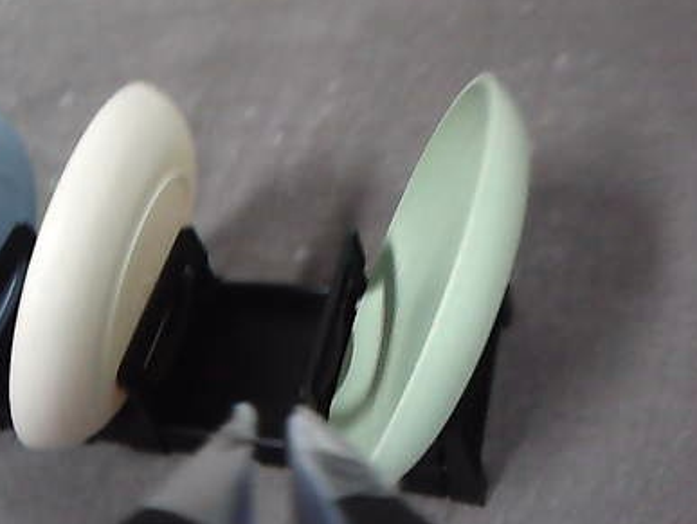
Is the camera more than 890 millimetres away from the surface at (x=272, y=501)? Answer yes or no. no
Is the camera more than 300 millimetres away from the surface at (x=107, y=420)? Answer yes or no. yes
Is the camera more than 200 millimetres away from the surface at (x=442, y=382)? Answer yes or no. yes
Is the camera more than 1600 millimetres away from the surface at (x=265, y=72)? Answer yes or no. no
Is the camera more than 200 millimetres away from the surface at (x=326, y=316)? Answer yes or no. yes
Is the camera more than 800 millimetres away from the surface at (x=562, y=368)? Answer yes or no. no
